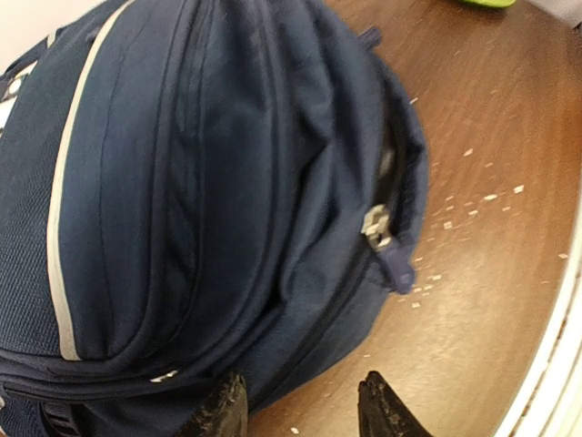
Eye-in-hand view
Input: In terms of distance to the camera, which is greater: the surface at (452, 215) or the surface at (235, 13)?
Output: The surface at (452, 215), by depth.
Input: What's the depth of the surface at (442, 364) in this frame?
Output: About 17.4 centimeters from the camera.
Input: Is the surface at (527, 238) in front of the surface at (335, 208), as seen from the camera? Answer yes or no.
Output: no
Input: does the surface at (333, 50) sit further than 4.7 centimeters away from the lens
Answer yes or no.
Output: yes
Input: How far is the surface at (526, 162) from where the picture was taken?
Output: Depth: 21.3 centimeters.
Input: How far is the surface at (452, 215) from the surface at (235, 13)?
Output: Roughly 18.9 centimeters in a straight line.
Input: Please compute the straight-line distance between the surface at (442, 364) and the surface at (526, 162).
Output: roughly 18.5 centimeters
